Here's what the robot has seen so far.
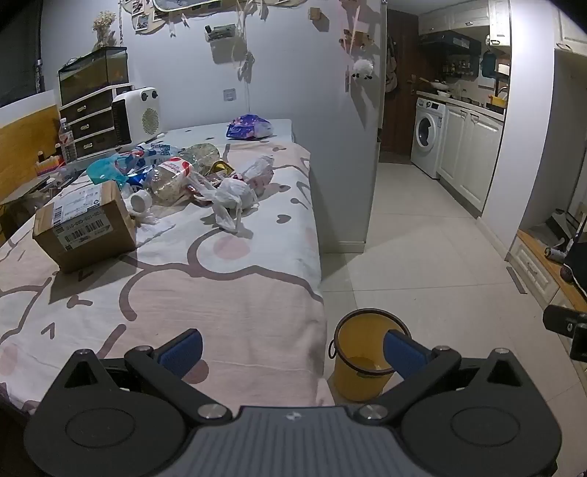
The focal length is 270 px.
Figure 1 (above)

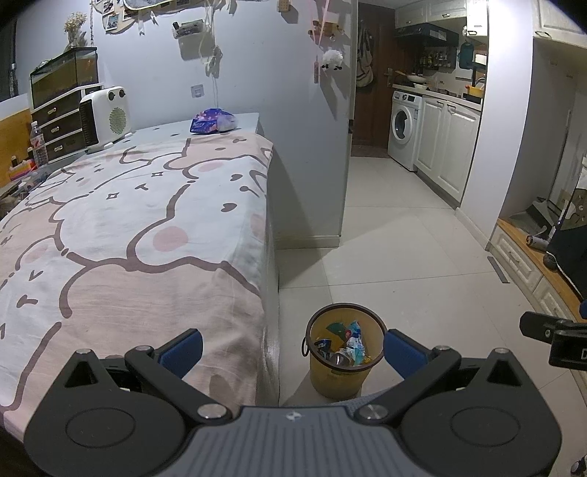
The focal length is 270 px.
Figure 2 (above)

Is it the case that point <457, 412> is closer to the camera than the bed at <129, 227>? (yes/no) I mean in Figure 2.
Yes.
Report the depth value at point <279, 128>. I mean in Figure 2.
Maybe 1.111 meters.
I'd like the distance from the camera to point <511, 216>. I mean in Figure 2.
Depth: 1.366 meters.
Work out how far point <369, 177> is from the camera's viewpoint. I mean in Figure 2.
It's about 2.393 meters away.
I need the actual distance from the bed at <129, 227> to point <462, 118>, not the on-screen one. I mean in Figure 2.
The distance is about 2.230 meters.
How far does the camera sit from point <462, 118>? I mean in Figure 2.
I'd estimate 1.551 meters.
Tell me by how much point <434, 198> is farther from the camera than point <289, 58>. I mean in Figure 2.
Just about 1.199 meters.
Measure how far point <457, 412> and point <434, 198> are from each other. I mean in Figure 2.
Around 2.455 meters, point to point.
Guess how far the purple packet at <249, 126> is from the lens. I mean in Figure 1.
The depth is 0.731 meters.
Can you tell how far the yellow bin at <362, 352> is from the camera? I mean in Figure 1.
0.997 meters.
